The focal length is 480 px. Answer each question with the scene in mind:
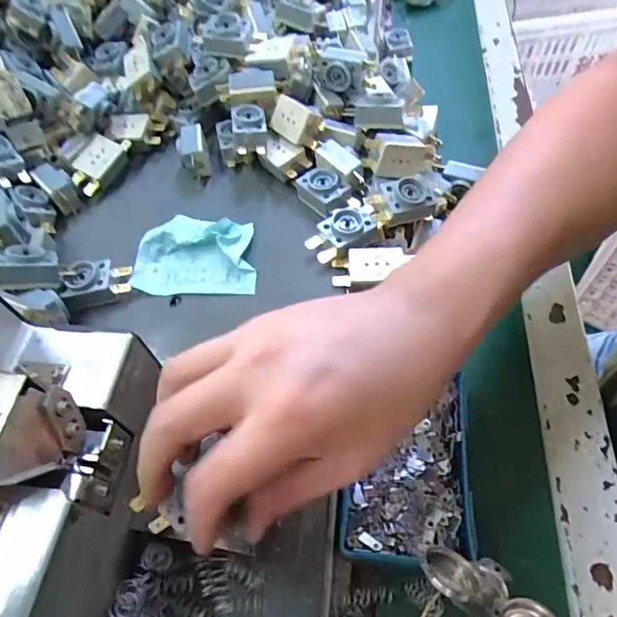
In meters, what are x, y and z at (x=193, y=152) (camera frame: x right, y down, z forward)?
(-0.093, -0.126, 0.386)

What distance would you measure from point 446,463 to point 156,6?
0.46 m

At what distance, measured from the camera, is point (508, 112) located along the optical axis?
473 mm

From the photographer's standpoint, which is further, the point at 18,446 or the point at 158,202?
the point at 158,202

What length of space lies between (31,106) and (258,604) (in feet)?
1.35

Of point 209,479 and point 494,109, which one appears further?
point 494,109

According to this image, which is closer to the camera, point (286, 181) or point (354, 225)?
point (354, 225)

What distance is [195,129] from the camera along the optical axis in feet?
1.31

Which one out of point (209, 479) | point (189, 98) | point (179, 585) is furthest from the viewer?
point (189, 98)

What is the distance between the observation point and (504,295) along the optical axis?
0.21 m

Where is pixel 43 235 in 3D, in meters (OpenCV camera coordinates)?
(-0.201, -0.055, 0.361)

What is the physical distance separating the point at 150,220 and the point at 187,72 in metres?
0.14

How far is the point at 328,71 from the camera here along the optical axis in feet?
1.29

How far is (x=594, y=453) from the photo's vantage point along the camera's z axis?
0.29 m

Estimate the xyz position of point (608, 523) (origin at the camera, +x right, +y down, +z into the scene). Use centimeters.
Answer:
(16.9, 12.2, 26.9)

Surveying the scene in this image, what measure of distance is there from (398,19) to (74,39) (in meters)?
0.39

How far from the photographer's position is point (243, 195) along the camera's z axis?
39.2 centimetres

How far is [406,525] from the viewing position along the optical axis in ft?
0.88

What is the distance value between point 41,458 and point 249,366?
9.5cm

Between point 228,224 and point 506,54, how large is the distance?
0.39 m

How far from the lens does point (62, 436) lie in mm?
201

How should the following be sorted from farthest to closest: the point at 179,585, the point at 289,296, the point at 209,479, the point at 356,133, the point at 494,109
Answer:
1. the point at 494,109
2. the point at 356,133
3. the point at 289,296
4. the point at 179,585
5. the point at 209,479

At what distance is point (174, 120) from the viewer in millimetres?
423
